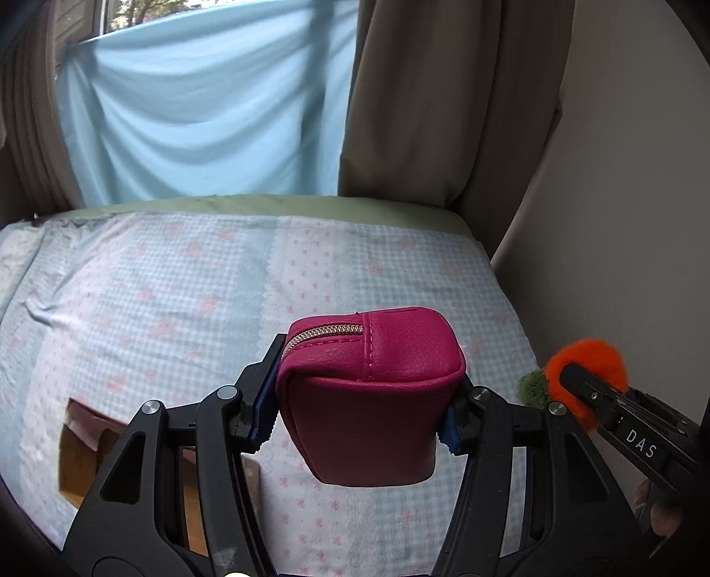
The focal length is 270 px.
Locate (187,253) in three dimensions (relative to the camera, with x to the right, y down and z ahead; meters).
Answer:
(-0.397, -0.042, 0.558)

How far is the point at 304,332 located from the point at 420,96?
674 mm

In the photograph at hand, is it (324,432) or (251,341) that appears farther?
(251,341)

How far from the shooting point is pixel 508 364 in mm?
459

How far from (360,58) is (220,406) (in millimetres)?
728

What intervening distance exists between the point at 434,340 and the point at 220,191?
3.551ft

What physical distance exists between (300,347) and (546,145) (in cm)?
86.1

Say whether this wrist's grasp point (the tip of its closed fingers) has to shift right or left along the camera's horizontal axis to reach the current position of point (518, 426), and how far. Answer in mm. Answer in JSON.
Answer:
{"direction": "right", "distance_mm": 51}

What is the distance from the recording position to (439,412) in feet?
0.27

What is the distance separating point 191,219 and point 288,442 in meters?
0.60

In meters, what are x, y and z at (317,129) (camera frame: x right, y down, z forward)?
(-0.130, -0.481, 0.836)

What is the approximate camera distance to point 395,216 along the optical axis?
0.74 metres

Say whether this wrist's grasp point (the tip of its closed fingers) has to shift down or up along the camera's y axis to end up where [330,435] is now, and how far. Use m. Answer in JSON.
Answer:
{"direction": "down", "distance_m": 0.028}

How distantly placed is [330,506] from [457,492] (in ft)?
0.63

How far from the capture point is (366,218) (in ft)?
2.36

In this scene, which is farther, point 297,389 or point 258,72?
point 258,72

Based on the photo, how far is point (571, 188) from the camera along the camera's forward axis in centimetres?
52.4

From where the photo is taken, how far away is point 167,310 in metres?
0.45

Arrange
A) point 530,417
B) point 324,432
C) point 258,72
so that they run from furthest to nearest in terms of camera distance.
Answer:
point 258,72, point 324,432, point 530,417

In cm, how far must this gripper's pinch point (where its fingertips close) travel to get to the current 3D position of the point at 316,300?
40.1

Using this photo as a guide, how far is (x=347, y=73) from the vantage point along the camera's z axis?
69.4cm

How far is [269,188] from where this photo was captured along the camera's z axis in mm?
980

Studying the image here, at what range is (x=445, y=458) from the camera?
13.32 inches

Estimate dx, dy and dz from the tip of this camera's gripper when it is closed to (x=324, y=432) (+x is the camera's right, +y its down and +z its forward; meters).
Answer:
(-0.012, 0.027, -0.040)

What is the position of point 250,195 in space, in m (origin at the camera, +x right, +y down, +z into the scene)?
(-0.311, -0.224, 0.746)

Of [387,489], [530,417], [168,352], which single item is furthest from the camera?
[168,352]
